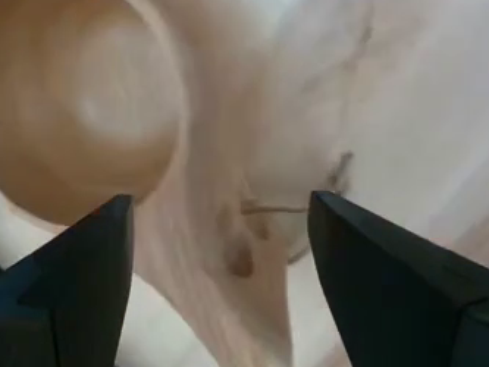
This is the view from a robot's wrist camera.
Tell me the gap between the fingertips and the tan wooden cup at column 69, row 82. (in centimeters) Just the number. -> 11.5
